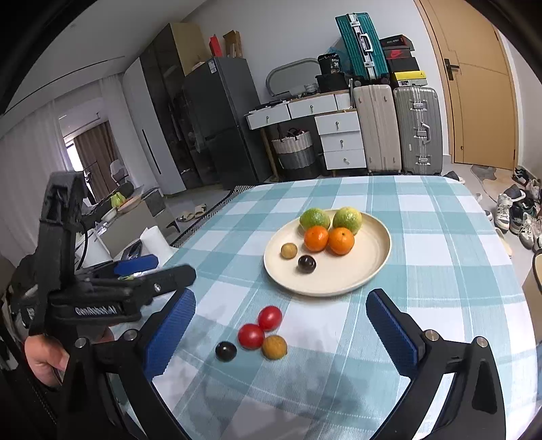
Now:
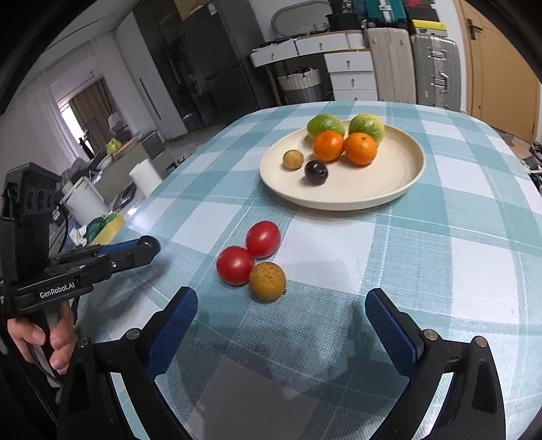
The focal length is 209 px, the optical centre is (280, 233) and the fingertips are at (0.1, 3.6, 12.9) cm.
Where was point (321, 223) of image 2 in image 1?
[310, 305]
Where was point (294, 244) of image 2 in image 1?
[291, 321]
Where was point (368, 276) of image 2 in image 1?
[342, 342]
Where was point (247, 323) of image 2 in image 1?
[261, 373]
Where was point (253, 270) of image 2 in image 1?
[264, 340]
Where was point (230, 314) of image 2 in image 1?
[248, 368]
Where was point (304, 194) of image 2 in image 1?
[297, 283]
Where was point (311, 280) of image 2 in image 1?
[304, 345]
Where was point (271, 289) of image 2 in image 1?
[277, 351]
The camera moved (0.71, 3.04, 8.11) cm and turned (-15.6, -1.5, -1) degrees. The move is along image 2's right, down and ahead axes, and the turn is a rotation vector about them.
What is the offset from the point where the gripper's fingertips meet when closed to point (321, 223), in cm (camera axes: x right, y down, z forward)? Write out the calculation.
In image 1: (310, 305)
Lens distortion: too large to triangulate
Depth: about 19.2 cm
Right of the camera = (x - centre x) * depth / focal length = (321 - 280) * 19.2 / 209 = 3.8 cm
Down from the camera = (y - centre y) * depth / focal length = (223 - 233) * 19.2 / 209 = -0.9 cm
Offset = (right, down, depth) - fingertips = (3.8, -0.9, 19.2) - (0.1, 3.6, 12.9) = (3.7, -4.5, 6.3) cm
Between the fingers? no
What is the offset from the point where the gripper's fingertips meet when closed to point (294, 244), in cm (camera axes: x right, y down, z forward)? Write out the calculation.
In image 1: (291, 321)
Lens distortion: too large to triangulate
Depth: about 18.4 cm
Right of the camera = (x - centre x) * depth / focal length = (294 - 280) * 18.4 / 209 = 1.2 cm
Down from the camera = (y - centre y) * depth / focal length = (244 - 233) * 18.4 / 209 = 1.0 cm
Offset = (right, down, depth) - fingertips = (1.2, 1.0, 18.4) - (0.1, 3.6, 12.9) = (1.1, -2.6, 5.5) cm
Between the fingers? no
